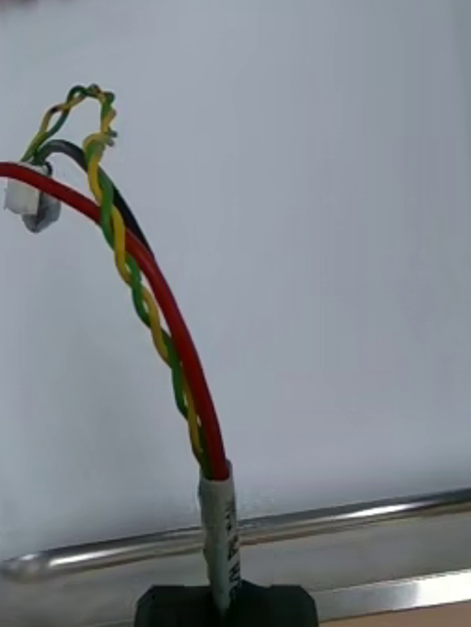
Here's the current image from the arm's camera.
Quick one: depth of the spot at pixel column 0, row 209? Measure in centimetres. 24.5 cm.
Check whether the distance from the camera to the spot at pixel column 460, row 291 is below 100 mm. Nope.
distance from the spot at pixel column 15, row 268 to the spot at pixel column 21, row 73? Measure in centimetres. 6.5 cm.
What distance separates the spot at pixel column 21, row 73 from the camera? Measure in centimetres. 23.3 cm.
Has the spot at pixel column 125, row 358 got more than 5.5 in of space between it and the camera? Yep.
